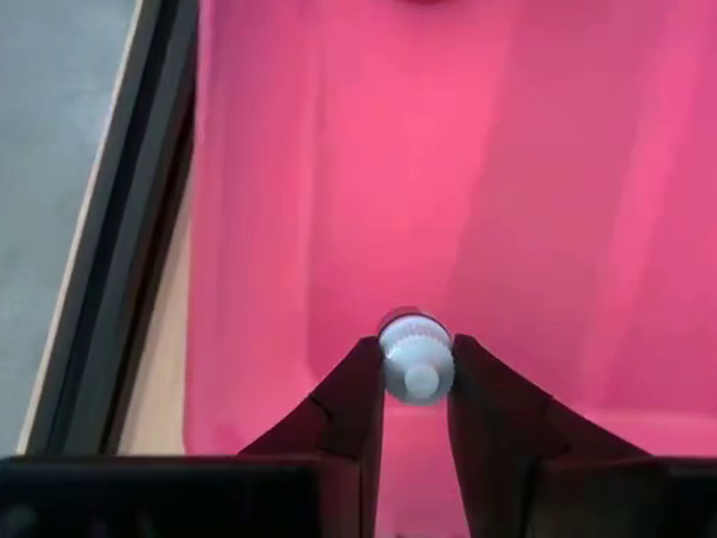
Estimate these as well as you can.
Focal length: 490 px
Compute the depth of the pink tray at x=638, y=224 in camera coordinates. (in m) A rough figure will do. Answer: 0.16 meters, roughly.
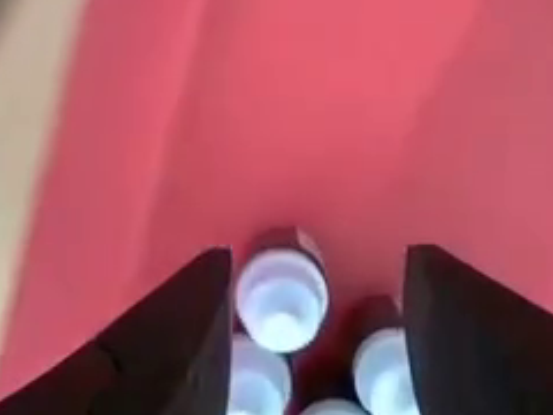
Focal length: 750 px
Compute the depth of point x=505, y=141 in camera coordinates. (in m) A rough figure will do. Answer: 0.18 meters, roughly.
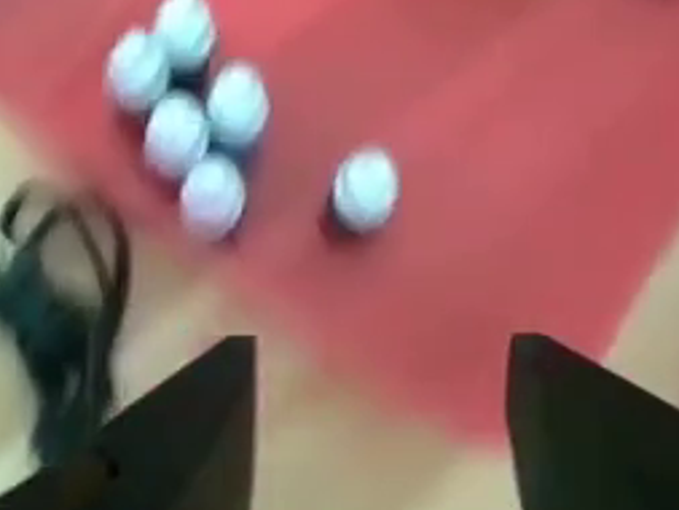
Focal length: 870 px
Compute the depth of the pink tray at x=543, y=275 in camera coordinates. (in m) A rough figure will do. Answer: 0.29 meters, roughly.
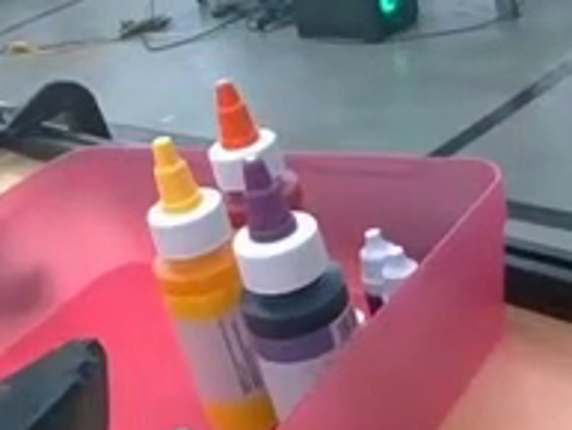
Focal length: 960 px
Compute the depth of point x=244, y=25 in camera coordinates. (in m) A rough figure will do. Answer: 3.61 meters, roughly.
